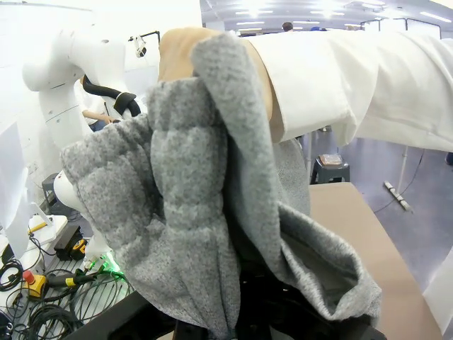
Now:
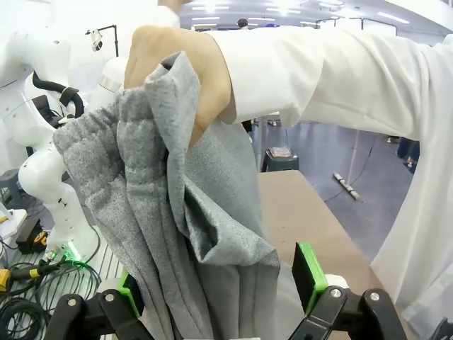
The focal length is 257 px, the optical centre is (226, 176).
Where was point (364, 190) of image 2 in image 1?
[415, 199]
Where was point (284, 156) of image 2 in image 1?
[334, 163]
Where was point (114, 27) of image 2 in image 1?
[157, 33]
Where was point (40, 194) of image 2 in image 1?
[78, 205]
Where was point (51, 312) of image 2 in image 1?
[84, 322]
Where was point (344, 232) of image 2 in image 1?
[397, 253]
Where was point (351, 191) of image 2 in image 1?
[401, 201]
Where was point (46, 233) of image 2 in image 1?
[85, 241]
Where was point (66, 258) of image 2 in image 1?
[105, 269]
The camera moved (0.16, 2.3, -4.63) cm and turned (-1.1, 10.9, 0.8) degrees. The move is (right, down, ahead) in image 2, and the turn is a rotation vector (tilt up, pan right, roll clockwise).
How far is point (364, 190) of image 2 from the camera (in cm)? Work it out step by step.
Same point in image 1: (415, 199)
Lens distortion: too large to triangulate
Estimated depth ≈ 236.5 cm
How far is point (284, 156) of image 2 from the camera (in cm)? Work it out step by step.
Same point in image 1: (334, 163)
Lens distortion: too large to triangulate
Estimated depth ≈ 213.9 cm
